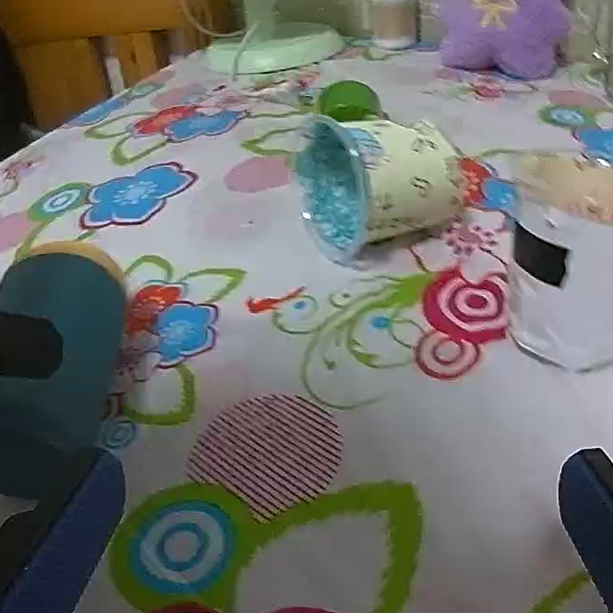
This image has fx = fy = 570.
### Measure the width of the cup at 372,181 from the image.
62mm

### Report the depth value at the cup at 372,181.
266mm from the camera.

